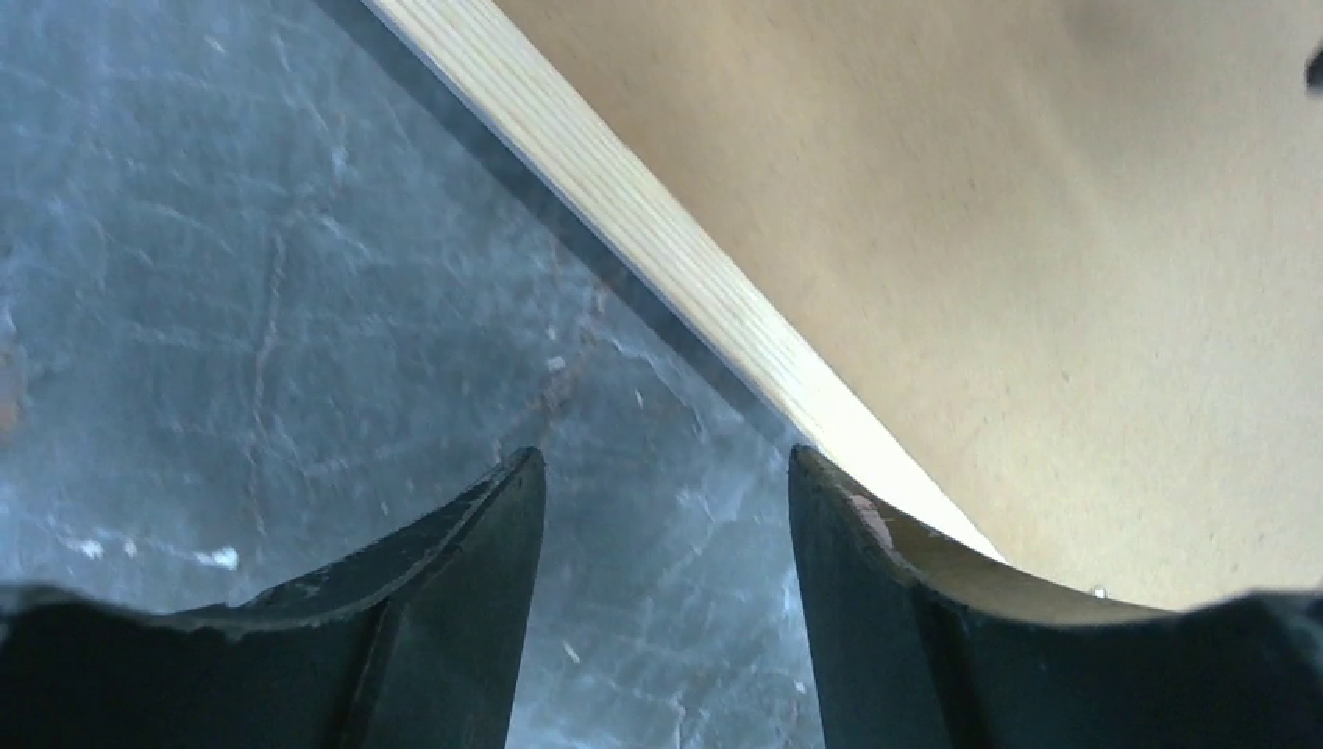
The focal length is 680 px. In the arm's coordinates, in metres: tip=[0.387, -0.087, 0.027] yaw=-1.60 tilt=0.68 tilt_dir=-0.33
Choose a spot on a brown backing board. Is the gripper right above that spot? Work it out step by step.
Brown backing board: at (1003, 183)
Spot straight below the gripper: (647, 435)
Offset right in the picture ≈ 0.086 m
Offset up in the picture ≈ 0.060 m
Picture right, in the arm's axes = (cos(yaw), sin(yaw)) = (cos(-1.60), sin(-1.60)) = (-0.029, -1.000)
Picture up, in the arm's axes = (-sin(yaw), cos(yaw)) = (1.000, -0.029)
Move = offset right * picture right + offset up * picture up = 0.086 * (-0.029, -1.000) + 0.060 * (1.000, -0.029) = (0.058, -0.088) m
New position = tip + move = (0.387, -0.087) + (0.058, -0.088) = (0.445, -0.175) m
Length of the move = sqrt(0.058^2 + (-0.088)^2) = 0.105 m
Lined up (within 0.02 m)? 0.105 >= 0.02, so no
